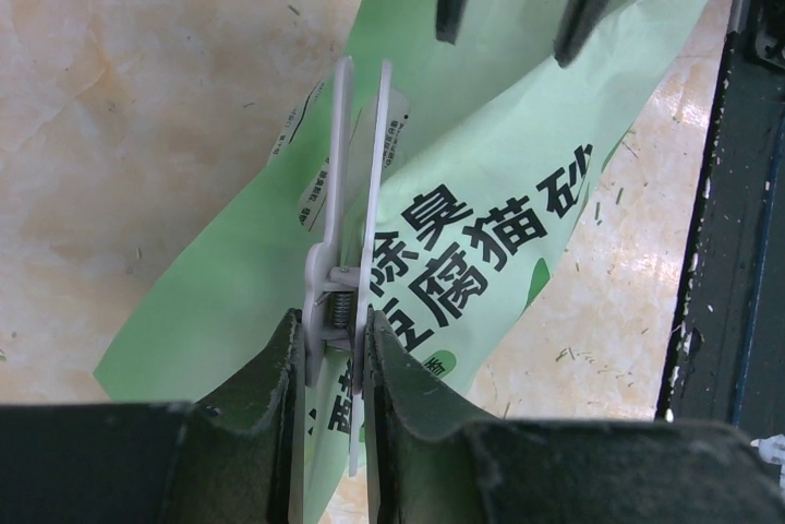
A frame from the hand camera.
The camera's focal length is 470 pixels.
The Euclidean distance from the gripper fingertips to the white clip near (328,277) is 0.6 in.
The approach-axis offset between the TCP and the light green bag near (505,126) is 2.7 in.
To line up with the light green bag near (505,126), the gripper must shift right.
